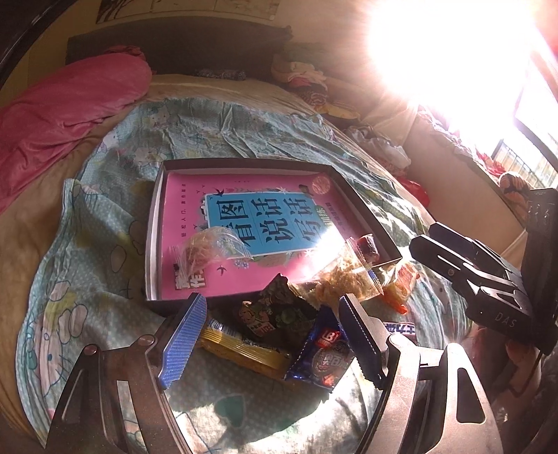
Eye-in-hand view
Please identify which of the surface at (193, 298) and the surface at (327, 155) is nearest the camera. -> The surface at (193, 298).
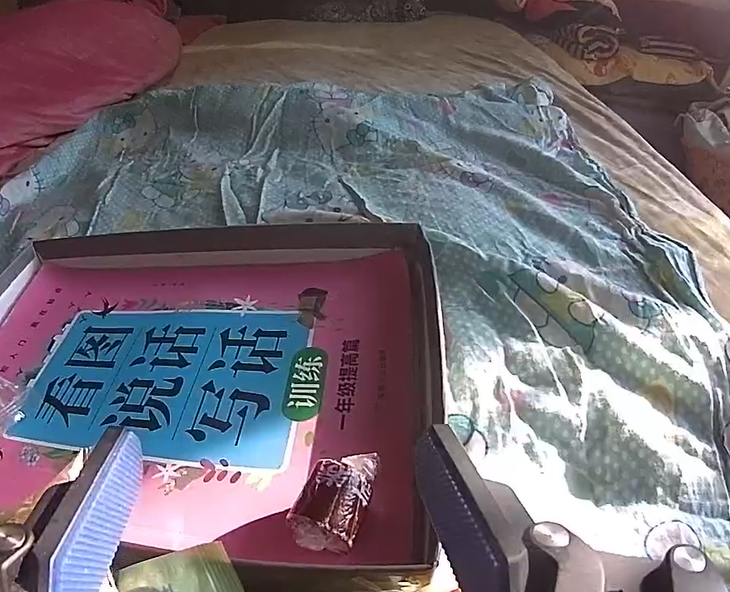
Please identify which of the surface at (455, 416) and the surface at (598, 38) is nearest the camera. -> The surface at (455, 416).
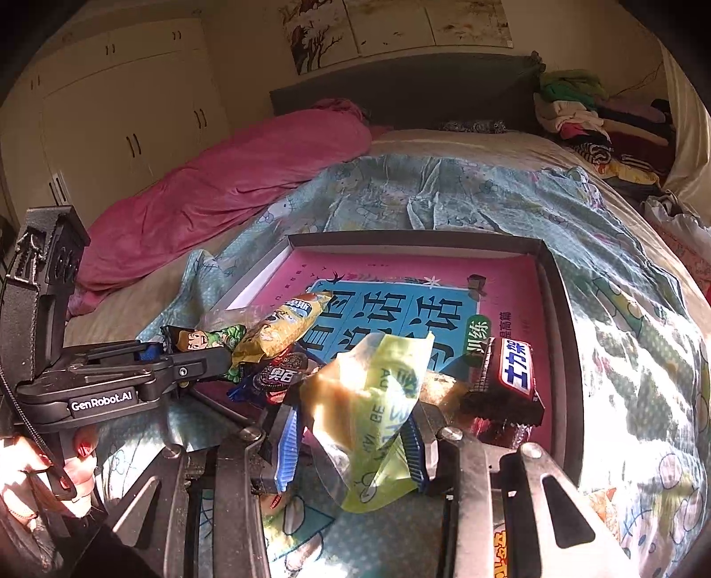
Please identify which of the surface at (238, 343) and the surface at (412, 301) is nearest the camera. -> The surface at (238, 343).
